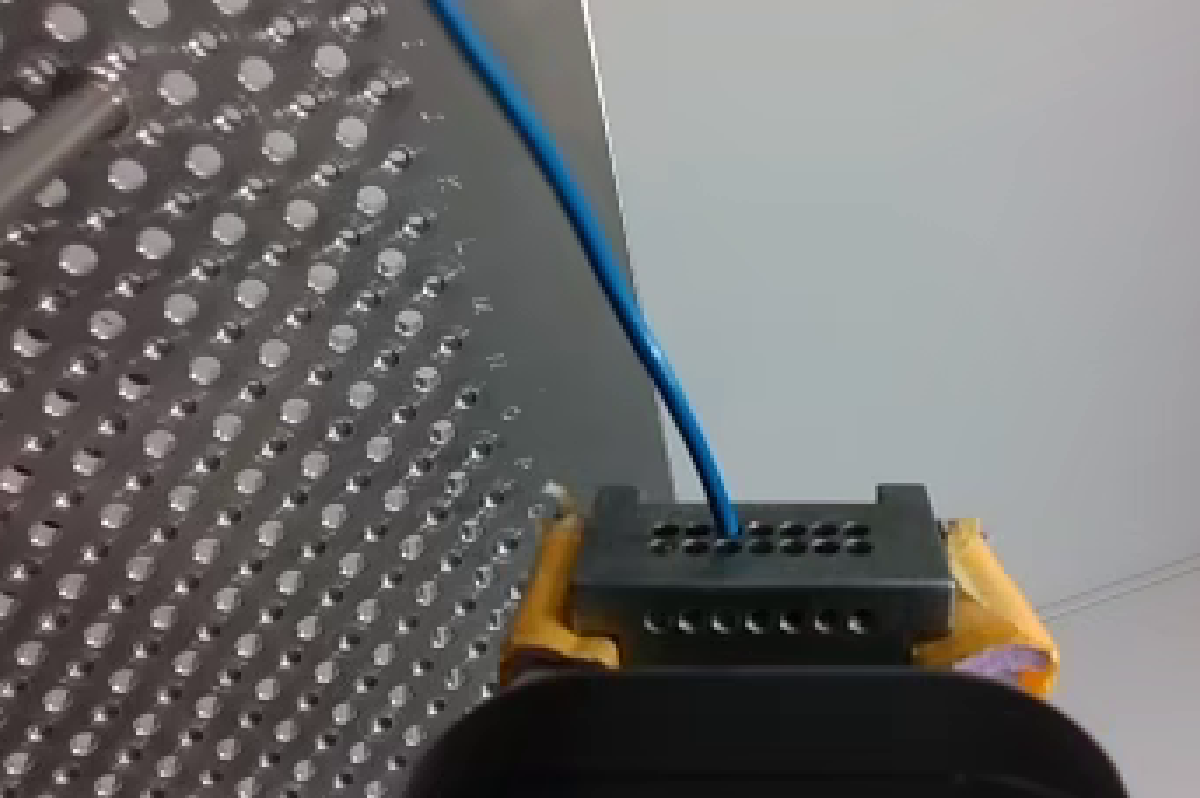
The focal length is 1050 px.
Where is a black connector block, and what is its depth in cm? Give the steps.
Location: (760, 565)
Edges: (572, 574), (949, 574)
Size in pixels = 949 - 572 = 377 px
Physical size ≈ 4.0 cm
Distance = focal length × physical size / size in pixels = 1050 × 4.0 / 377 = 11.1 cm
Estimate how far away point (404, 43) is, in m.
0.296
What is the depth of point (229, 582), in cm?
34.8
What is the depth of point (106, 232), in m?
0.293
